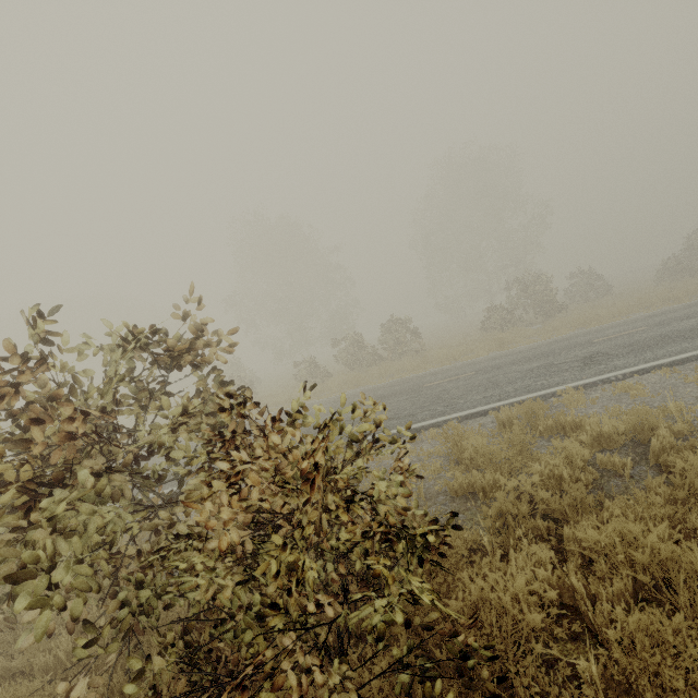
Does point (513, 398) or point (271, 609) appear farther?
point (513, 398)

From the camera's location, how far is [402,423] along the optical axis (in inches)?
338

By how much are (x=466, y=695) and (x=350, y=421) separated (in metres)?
7.53

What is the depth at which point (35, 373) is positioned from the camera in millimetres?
3082

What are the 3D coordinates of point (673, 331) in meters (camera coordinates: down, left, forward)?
(-0.53, -9.48, 10.20)

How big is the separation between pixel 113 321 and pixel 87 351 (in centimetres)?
516

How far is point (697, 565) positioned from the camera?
2.59 meters

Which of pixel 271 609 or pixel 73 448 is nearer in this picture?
pixel 271 609

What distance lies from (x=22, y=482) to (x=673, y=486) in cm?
676

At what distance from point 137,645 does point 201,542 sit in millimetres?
2446

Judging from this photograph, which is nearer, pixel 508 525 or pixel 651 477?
pixel 508 525

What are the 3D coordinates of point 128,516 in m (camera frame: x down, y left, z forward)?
(1.43, 1.88, 2.98)

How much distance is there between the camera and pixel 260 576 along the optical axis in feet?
7.41

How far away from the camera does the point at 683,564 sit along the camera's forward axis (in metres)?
2.64

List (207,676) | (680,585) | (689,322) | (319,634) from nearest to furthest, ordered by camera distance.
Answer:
(319,634) → (207,676) → (680,585) → (689,322)

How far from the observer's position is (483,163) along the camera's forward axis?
33375mm

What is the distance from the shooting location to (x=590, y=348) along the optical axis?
10789mm

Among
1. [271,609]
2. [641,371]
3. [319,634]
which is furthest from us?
[641,371]

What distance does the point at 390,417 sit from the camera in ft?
30.6

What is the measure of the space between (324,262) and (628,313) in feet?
99.1

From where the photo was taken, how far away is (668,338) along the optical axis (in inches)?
378

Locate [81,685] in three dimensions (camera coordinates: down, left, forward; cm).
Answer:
(272, 217, 283)

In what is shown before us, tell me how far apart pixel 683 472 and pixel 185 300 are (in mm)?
5854
